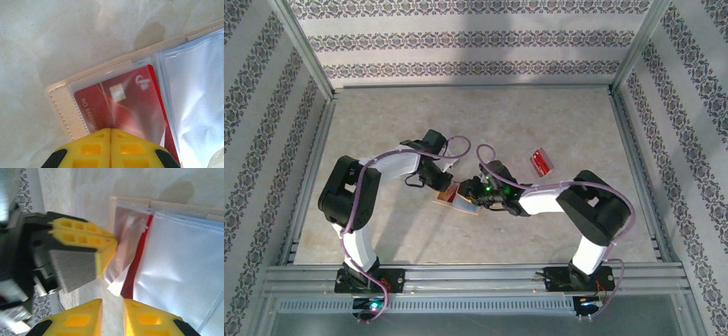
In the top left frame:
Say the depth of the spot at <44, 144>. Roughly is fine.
Around 9 cm.
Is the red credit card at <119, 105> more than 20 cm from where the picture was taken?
No
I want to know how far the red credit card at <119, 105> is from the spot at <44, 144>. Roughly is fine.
6 cm
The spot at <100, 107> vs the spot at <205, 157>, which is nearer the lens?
The spot at <100, 107>.
